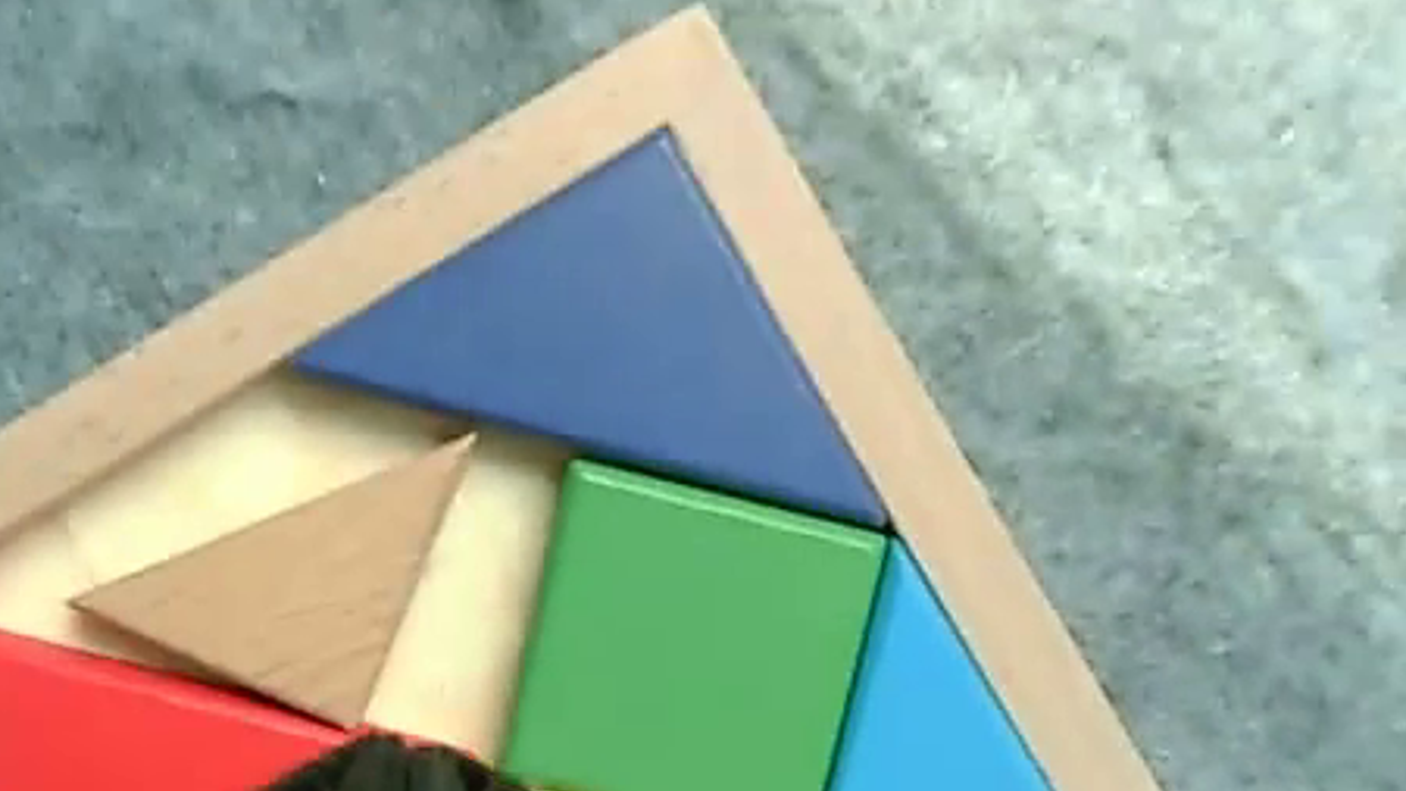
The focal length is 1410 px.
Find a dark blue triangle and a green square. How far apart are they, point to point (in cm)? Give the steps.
Dark blue triangle: pixel (604, 323), depth ~ 15.0 cm
Green square: pixel (695, 648), depth ~ 15.1 cm
Gap across the image ~ 3.6 cm
Depth gap = 15.1 - 15.0 = 0.1 cm
Straight-line distance = sqrt(gap across the image**2 + depth gap**2) = sqrt(3.6**2 + 0.1**2) = 3.6 cm
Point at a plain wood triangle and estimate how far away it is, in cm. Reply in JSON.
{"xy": [285, 604], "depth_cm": 15.8}
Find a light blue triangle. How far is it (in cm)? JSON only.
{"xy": [938, 789], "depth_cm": 15.1}
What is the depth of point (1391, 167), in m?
0.15
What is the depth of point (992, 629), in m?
0.15
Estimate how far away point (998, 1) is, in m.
0.15
